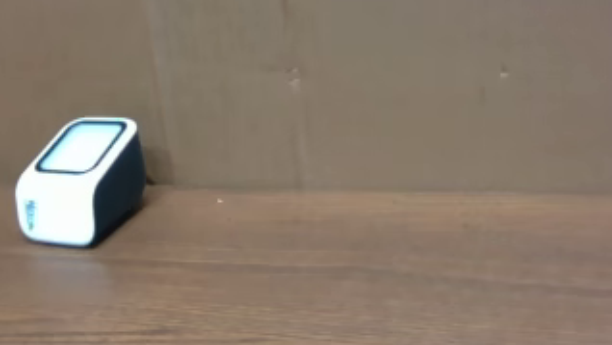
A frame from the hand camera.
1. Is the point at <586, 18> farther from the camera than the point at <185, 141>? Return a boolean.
false
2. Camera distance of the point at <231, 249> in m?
0.541m
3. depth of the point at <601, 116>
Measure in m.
0.566m
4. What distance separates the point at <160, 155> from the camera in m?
0.688m
